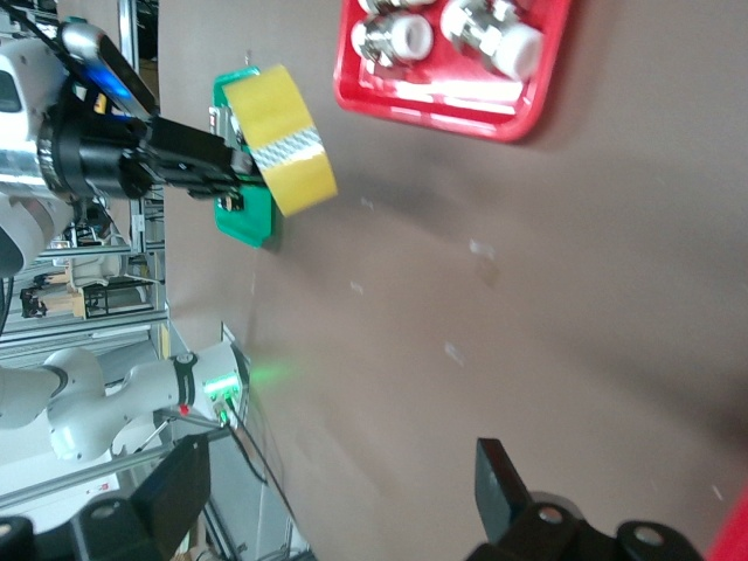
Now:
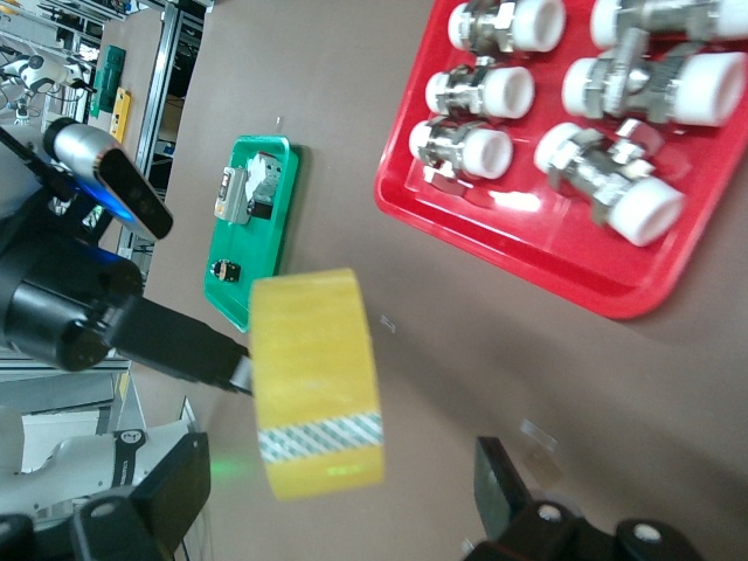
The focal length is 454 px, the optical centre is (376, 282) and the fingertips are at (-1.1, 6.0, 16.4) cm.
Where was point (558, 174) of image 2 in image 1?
[458, 40]
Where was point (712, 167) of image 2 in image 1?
[556, 6]
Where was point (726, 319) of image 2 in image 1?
[583, 122]
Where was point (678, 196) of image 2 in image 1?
[538, 36]
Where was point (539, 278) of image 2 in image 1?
[460, 128]
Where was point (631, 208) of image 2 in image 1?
[506, 51]
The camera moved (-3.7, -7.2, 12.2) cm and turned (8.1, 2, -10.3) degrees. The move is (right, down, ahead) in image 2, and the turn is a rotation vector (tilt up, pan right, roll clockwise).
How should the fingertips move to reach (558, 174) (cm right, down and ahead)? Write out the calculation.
Same point in image 1: (458, 40)
Lens distortion: small
With the camera's turn undone = (458, 40) rotated by (-8.1, -2, 10.3) degrees = (471, 134)
Shift in x = 471 - 558 = -87 px
Pixels from centre = 471 - 376 = 95 px
Depth = (focal length * move right - pixels from centre * move ahead) / shift = (454 * (-3.7) - 95 * 12.2) / (-87) = (-1679.8 - 1159) / (-87) = -2838.8 / (-87) = 32.6 cm
Right of the camera = (x - centre x) * depth / focal length = (558 - 376) * 32.6 / 454 = 13.1 cm
Down from the camera = (y - centre y) * depth / focal length = (174 - 282) * 32.6 / 454 = -7.8 cm
Offset = (right, down, depth) - fingertips = (13.1, -7.8, 32.6) - (-1.1, 6.0, 16.4) = (14.2, -13.8, 16.2) cm
Between the fingers? no
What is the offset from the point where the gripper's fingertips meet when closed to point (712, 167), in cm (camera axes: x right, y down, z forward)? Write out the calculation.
Same point in image 1: (556, 6)
Lens distortion: small
With the camera's turn undone = (556, 6) rotated by (-8.1, -2, 10.3) degrees = (564, 122)
Shift in x = 564 - 712 = -148 px
Pixels from centre = 564 - 376 = 188 px
Depth = (focal length * move right - pixels from centre * move ahead) / shift = (454 * (-3.7) - 188 * 12.2) / (-148) = (-1679.8 - 2293.6) / (-148) = -3973.4 / (-148) = 26.8 cm
Right of the camera: about 20.1 cm
Down from the camera: about -6.9 cm
Offset = (right, down, depth) - fingertips = (20.1, -6.9, 26.8) - (-1.1, 6.0, 16.4) = (21.2, -12.9, 10.4) cm
Between the fingers? no
